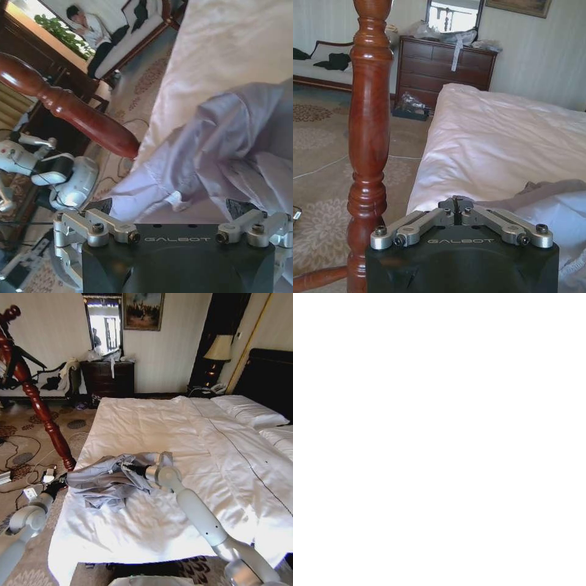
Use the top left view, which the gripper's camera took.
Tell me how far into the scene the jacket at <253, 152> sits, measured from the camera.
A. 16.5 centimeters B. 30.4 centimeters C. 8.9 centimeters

B. 30.4 centimeters

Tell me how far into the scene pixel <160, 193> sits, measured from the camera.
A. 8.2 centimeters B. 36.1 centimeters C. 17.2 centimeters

B. 36.1 centimeters

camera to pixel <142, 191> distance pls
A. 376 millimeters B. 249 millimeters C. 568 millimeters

A. 376 millimeters

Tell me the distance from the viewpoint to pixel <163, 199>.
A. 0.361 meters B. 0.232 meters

A. 0.361 meters

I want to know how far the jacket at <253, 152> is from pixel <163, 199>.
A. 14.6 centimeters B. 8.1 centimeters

A. 14.6 centimeters

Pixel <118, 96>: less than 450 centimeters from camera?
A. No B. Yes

B. Yes

